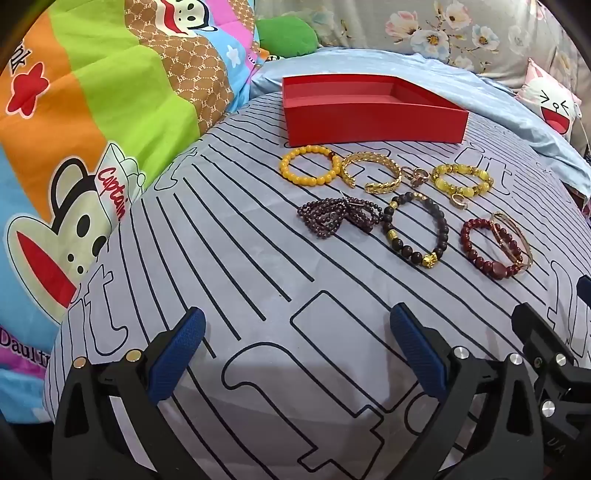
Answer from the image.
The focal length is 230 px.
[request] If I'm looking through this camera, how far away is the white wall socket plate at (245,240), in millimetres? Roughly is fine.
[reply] I can't tell, because I don't see any white wall socket plate.
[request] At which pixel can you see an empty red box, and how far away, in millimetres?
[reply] (369,122), 220 mm
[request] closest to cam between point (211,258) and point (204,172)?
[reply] point (211,258)
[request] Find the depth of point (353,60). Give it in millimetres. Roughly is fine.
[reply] 598 mm
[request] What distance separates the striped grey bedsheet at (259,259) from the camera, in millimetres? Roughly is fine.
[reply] 153 mm
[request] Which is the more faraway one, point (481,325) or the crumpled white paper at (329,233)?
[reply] I can't see the crumpled white paper here.
